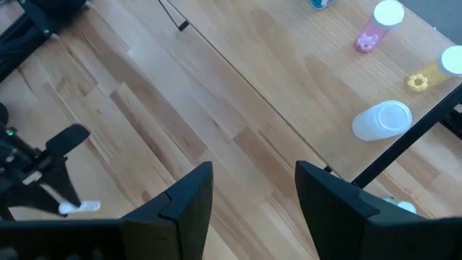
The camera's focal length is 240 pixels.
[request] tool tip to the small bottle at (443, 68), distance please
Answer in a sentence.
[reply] The separation between the fingertips and the small bottle at (443, 68) measures 8.4 inches.
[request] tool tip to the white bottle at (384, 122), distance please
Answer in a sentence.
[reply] The separation between the fingertips and the white bottle at (384, 122) measures 6.3 inches.
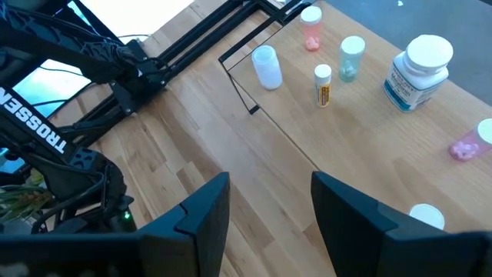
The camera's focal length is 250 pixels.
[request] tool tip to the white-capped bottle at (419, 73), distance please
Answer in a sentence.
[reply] The separation between the fingertips and the white-capped bottle at (419, 73) measures 9.0 inches.
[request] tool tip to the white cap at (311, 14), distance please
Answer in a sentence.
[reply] The separation between the fingertips and the white cap at (311, 14) measures 11.4 inches.
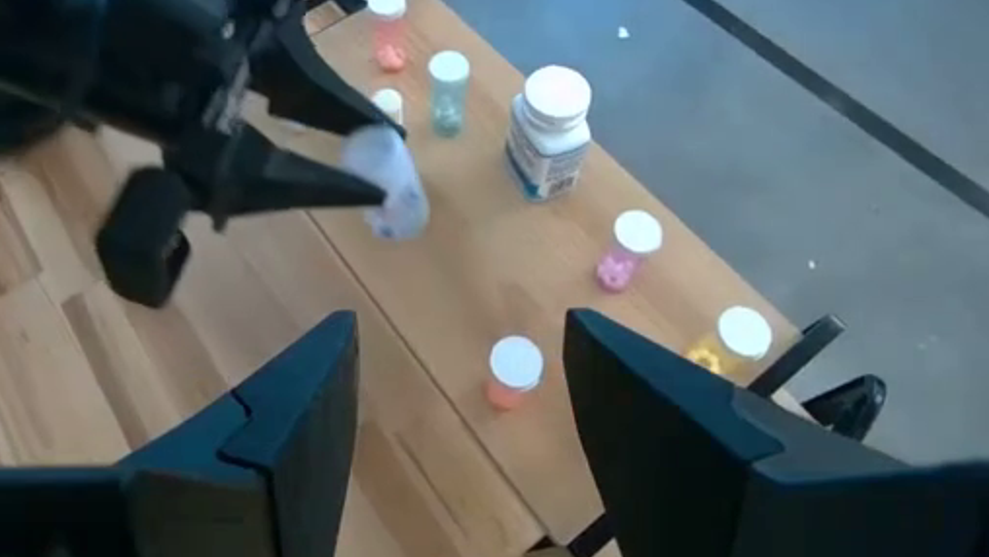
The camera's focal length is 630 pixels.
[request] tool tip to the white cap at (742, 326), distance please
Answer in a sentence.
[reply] The separation between the fingertips and the white cap at (742, 326) measures 10.6 inches.
